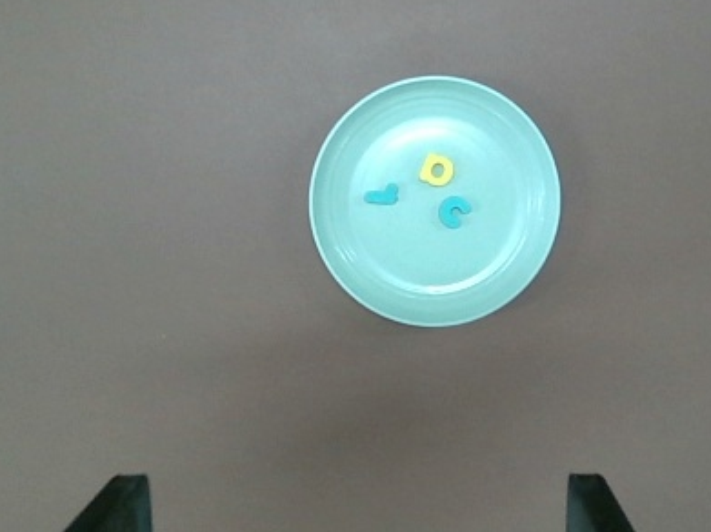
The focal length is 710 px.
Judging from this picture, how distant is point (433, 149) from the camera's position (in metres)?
0.560

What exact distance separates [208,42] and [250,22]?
0.037 m

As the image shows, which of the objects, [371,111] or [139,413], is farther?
[139,413]

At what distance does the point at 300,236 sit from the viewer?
58.1 cm

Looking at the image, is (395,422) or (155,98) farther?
(395,422)

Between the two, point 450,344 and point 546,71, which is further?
point 450,344

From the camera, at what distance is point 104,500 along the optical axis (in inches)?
5.64

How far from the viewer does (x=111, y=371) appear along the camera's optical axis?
0.603 metres

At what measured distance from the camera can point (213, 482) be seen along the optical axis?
61.6 centimetres

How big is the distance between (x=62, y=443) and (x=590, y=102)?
0.522m

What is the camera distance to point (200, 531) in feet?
2.045

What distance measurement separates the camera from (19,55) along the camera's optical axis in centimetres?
56.5

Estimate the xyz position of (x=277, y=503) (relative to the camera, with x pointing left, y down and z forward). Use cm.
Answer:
(6.5, 20.2, 61.8)

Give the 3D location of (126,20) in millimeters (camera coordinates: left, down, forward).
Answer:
(181, -194, 558)

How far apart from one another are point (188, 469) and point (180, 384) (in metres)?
0.074

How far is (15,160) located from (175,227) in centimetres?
13.7

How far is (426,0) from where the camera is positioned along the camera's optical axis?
21.58 inches

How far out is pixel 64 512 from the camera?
62.5 centimetres

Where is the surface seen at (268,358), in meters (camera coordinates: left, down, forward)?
(0.071, 0.076, 0.598)

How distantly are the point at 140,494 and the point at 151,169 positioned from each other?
0.458 m

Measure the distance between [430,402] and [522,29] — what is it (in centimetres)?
31.7
